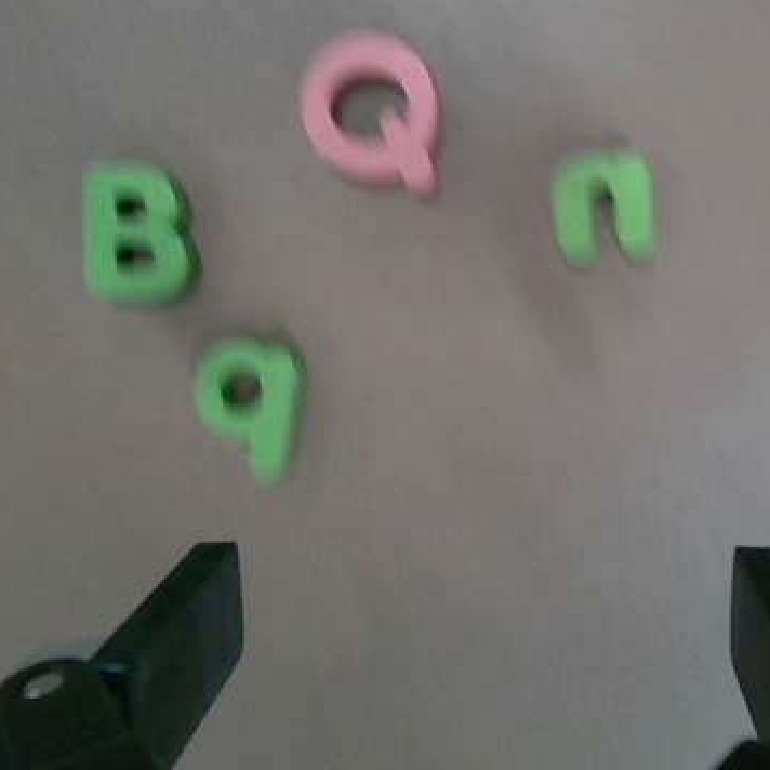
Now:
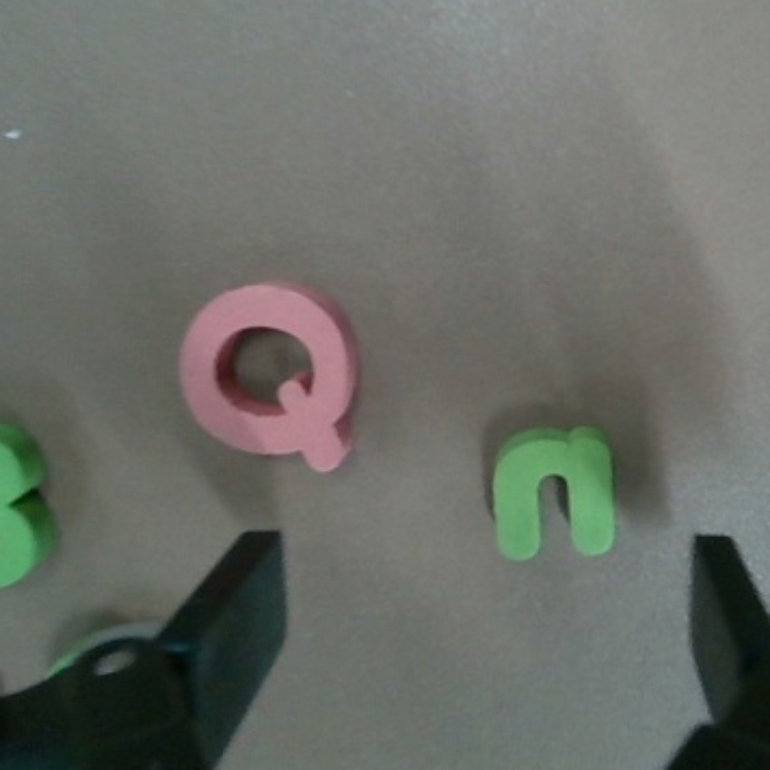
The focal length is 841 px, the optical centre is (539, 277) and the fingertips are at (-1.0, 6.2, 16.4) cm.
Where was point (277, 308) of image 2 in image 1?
[379, 51]
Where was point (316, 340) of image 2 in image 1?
[411, 76]
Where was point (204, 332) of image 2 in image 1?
[321, 71]
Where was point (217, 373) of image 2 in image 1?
[331, 106]
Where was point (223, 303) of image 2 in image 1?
[336, 49]
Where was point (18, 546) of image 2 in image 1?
[171, 260]
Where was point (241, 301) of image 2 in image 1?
[350, 47]
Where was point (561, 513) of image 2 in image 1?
[608, 225]
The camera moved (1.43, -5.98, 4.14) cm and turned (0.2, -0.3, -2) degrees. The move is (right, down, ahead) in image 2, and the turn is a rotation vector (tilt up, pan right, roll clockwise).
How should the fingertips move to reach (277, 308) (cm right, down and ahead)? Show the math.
Same point in image 1: (379, 51)
Lens distortion: small
Without the rotation = (379, 51) rotated by (-0.2, 0.3, 2) degrees = (392, 49)
Parallax in y = 49 - 308 = -259 px
Pixels from centre = 49 - 277 = -228 px
Depth = (focal length * move down - pixels from centre * move ahead) / parallax = (841 * (-5.98) - (-228) * 4.14) / (-259) = (-5029.18 - (-943.92)) / (-259) = -4085.26 / (-259) = 15.8 cm
Right of the camera = (x - centre x) * depth / focal length = (277 - 539) * 15.8 / 841 = -4.9 cm
Down from the camera = (y - centre y) * depth / focal length = (308 - 277) * 15.8 / 841 = 0.6 cm
From the fingertips = (right, down, depth) - fingertips = (-4.9, 0.6, 15.8) - (-1.0, 6.2, 16.4) = (-3.9, -5.6, -0.6) cm
Would closing now pinch that exact spot? no
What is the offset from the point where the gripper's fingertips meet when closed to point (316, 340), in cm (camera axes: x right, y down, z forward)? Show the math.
Same point in image 1: (411, 76)
Lens distortion: small
Without the rotation = (411, 76) rotated by (-0.2, 0.3, 2) degrees = (423, 75)
Parallax in y = 75 - 340 = -265 px
Pixels from centre = 75 - 277 = -202 px
Depth = (focal length * move down - pixels from centre * move ahead) / parallax = (841 * (-5.98) - (-202) * 4.14) / (-265) = (-5029.18 - (-836.28)) / (-265) = -4192.9 / (-265) = 15.8 cm
Right of the camera = (x - centre x) * depth / focal length = (316 - 539) * 15.8 / 841 = -4.2 cm
Down from the camera = (y - centre y) * depth / focal length = (340 - 277) * 15.8 / 841 = 1.2 cm
From the fingertips = (right, down, depth) - fingertips = (-4.2, 1.2, 15.8) - (-1.0, 6.2, 16.4) = (-3.2, -5.0, -0.6) cm
Would closing now pinch that exact spot? no
